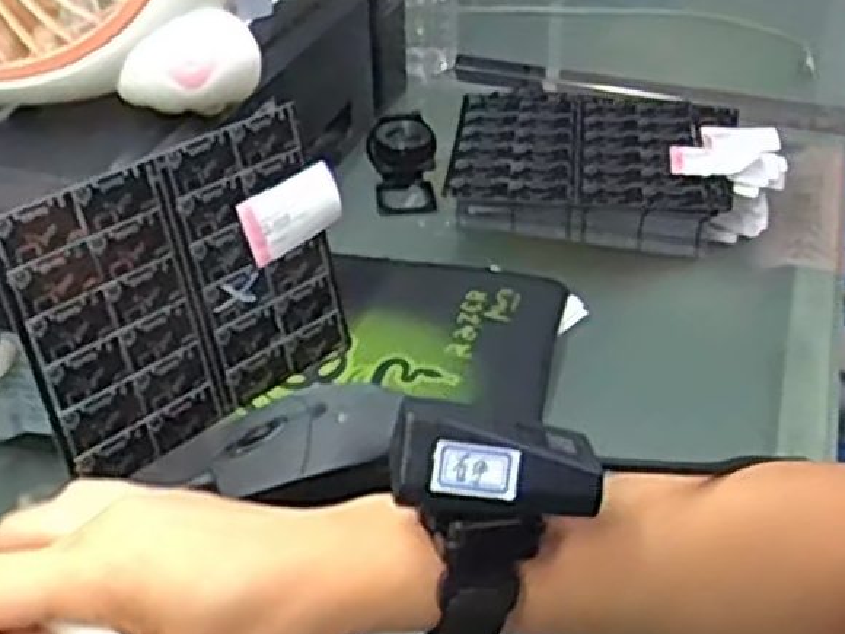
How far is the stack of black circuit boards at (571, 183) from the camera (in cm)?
75.0
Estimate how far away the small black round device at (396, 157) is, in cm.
75.2
